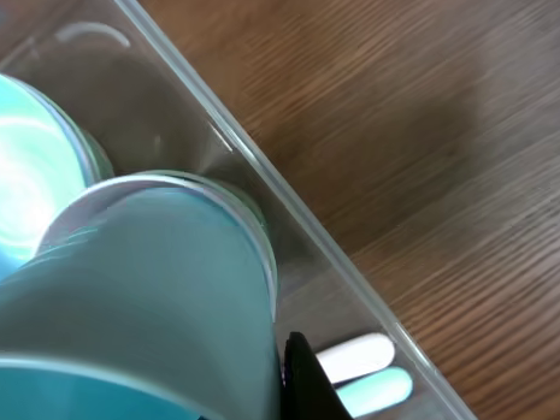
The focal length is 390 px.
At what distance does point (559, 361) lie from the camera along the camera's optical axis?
228mm

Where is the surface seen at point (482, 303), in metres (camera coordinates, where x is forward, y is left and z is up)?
(0.225, -0.118, -0.055)

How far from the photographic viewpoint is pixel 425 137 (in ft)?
0.707

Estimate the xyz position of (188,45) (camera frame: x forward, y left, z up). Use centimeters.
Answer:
(21.4, 5.0, 9.0)

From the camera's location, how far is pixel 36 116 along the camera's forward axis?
19.4 centimetres

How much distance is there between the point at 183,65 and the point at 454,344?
22.3 centimetres

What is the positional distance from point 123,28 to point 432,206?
0.648 ft

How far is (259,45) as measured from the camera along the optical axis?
8.36 inches

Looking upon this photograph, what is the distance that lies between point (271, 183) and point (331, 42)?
0.083 metres

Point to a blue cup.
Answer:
[124, 309]

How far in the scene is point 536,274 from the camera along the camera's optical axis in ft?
0.729

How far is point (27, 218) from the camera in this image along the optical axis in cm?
21.3

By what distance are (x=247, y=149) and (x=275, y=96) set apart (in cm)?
3.3

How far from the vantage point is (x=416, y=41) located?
21.0 centimetres

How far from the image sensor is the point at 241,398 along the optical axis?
62mm
